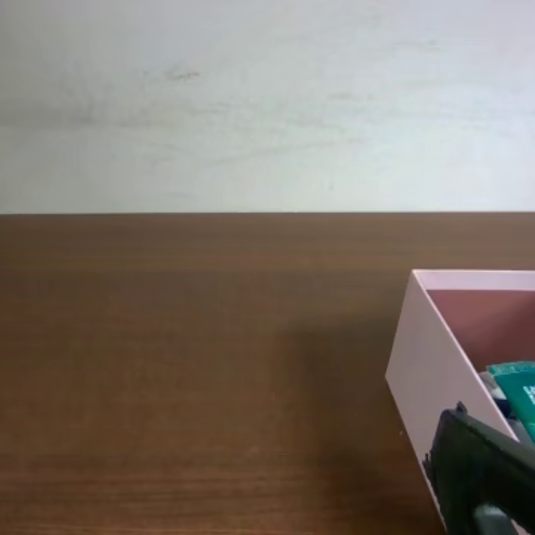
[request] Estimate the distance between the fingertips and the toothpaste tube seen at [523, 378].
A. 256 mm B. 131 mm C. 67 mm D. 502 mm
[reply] A.
